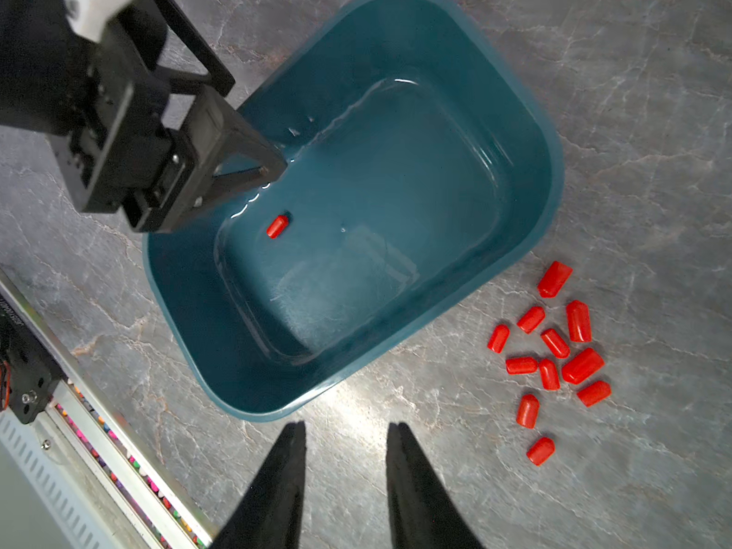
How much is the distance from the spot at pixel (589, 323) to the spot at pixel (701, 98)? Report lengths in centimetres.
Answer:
14.4 centimetres.
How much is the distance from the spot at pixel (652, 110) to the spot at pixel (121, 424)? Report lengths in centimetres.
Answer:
49.0 centimetres.
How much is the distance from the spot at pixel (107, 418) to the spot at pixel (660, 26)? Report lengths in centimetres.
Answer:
53.3 centimetres.
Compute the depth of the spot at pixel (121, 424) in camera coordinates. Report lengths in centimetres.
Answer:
29.3 centimetres.
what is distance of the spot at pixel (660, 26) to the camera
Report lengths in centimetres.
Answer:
20.8 centimetres.
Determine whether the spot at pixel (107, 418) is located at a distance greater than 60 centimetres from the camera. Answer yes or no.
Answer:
No.
